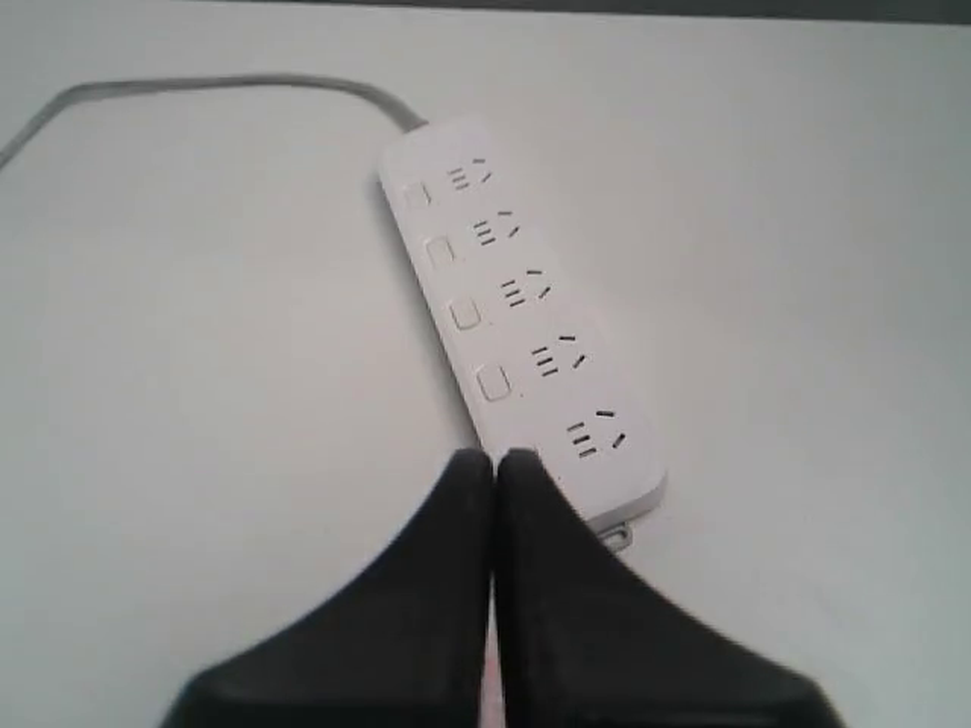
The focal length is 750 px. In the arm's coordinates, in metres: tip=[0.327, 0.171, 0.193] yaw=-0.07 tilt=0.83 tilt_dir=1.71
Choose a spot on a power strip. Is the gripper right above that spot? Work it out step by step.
Power strip: at (534, 367)
Going straight down, the gripper lands at: (588, 638)
Gap right in the picture ≈ -0.017 m
Gap up in the picture ≈ 0.113 m
Picture right, in the arm's axes = (cos(yaw), sin(yaw)) = (cos(-0.07), sin(-0.07)) = (0.998, -0.070)
Picture up, in the arm's axes = (-sin(yaw), cos(yaw)) = (0.070, 0.998)
Move = gap right × picture right + gap up × picture up = -0.017 × (0.998, -0.070) + 0.113 × (0.070, 0.998) = (-0.009, 0.114) m
New position = tip + move = (0.327, 0.171) + (-0.009, 0.114) = (0.318, 0.285) m
Distance to move = √((-0.009)² + 0.114²) = 0.114 m
Lined up (within 0.02 m)? 0.114 ≥ 0.02, so no
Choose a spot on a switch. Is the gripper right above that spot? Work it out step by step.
Switch: at (493, 382)
Going straight down, the gripper lands at: (588, 638)
Gap right in the picture ≈ -0.036 m
Gap up in the picture ≈ 0.107 m
Picture right, in the arm's axes = (cos(yaw), sin(yaw)) = (cos(-0.07), sin(-0.07)) = (0.998, -0.070)
Picture up, in the arm's axes = (-sin(yaw), cos(yaw)) = (0.070, 0.998)
Move = gap right × picture right + gap up × picture up = -0.036 × (0.998, -0.070) + 0.107 × (0.070, 0.998) = (-0.028, 0.109) m
New position = tip + move = (0.327, 0.171) + (-0.028, 0.109) = (0.299, 0.280) m
Distance to move = √((-0.028)² + 0.109²) = 0.113 m
Lined up (within 0.02 m)? 0.113 ≥ 0.02, so no
